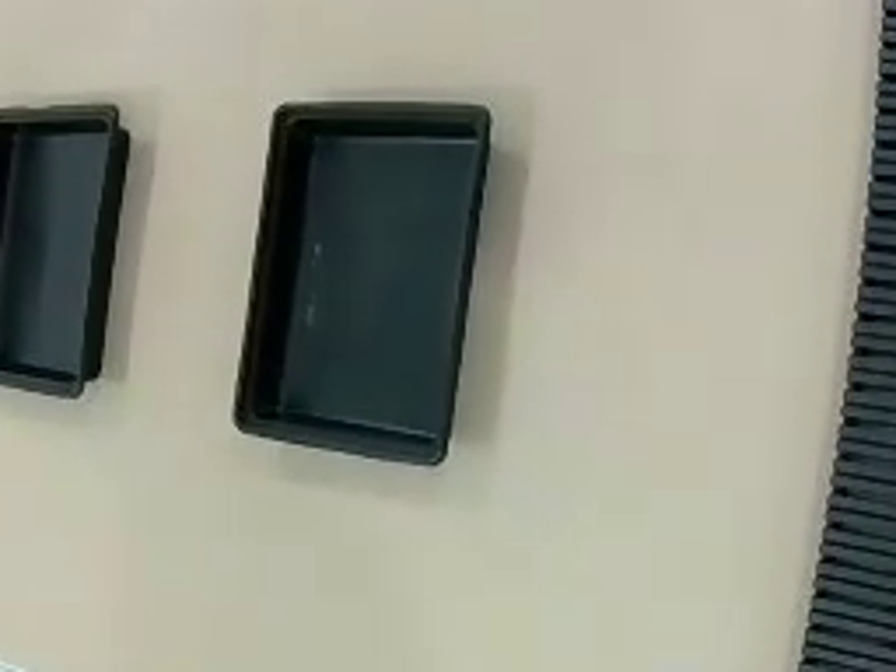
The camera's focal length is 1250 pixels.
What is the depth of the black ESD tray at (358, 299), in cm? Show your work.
Physical span ~ 19.1 cm
Opposite edges: (339, 450), (385, 107)
Span in the image = sqrt((385 - 339)**2 + (450 - 107)**2) = 346 px
Distance from the camera = focal length * physical span / span in the image = 1250 * 19.1 / 346 = 69.0 cm
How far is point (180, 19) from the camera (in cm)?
75.9
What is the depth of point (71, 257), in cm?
82.0
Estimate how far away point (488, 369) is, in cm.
65.8
